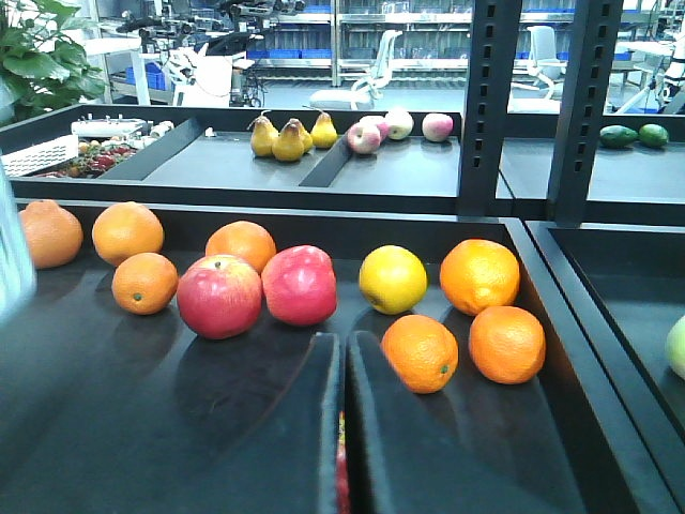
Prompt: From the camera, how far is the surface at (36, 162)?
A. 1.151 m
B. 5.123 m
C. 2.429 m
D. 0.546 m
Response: A. 1.151 m

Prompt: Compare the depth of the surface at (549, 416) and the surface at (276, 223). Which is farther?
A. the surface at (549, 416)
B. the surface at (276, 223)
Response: B. the surface at (276, 223)

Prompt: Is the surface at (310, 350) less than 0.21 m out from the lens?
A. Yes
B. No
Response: A. Yes

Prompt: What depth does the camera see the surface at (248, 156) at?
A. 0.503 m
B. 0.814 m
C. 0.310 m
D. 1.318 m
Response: D. 1.318 m

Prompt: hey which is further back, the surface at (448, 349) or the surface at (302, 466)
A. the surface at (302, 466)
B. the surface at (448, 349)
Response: B. the surface at (448, 349)

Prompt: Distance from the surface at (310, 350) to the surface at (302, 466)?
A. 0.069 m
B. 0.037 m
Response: B. 0.037 m

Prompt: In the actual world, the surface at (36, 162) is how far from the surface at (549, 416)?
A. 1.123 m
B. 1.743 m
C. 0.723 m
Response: A. 1.123 m

